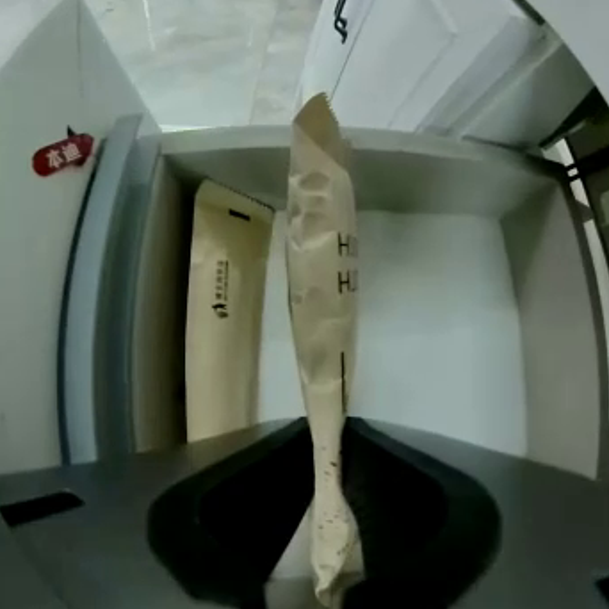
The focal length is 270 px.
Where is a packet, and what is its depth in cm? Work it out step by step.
Pixel: (321, 267)
Edge pixels: (294, 351), (353, 350)
Size in pixels = sqrt((353 - 294)**2 + (351 - 350)**2) = 59 px
True size ~ 2.3 cm
Distance from the camera = focal length * true size / size in pixels = 270 * 2.3 / 59 = 10.5 cm
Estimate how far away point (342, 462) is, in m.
0.098
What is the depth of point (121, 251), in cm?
9.8
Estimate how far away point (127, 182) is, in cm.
9.5
